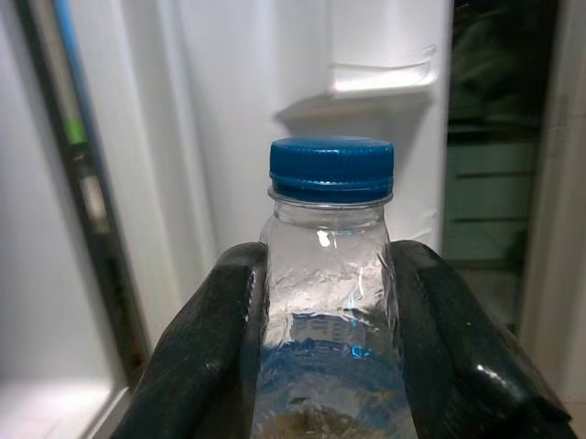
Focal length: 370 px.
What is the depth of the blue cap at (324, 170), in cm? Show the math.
True span ~ 2.7 cm
Edge pixels: (269, 170), (393, 170)
Span in pixels = 393 - 269 = 124 px
Depth = focal length * true span / span in pixels = 370 * 2.7 / 124 = 8.1 cm
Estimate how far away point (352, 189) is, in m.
0.077
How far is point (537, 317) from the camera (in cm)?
94.3
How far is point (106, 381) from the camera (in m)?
0.345
